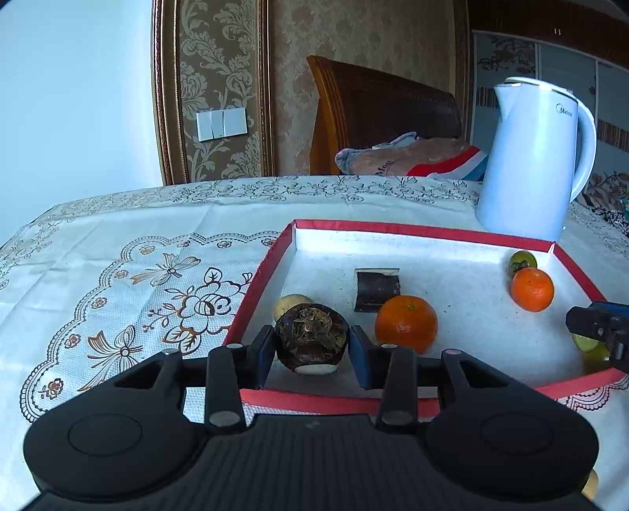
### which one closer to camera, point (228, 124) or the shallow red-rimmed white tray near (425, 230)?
The shallow red-rimmed white tray near (425, 230)

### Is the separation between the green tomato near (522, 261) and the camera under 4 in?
Nope

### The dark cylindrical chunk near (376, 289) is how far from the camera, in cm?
20.7 cm

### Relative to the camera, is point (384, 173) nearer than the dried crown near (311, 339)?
Nope

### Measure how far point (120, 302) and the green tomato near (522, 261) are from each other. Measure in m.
0.389 m

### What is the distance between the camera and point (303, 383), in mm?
170 mm

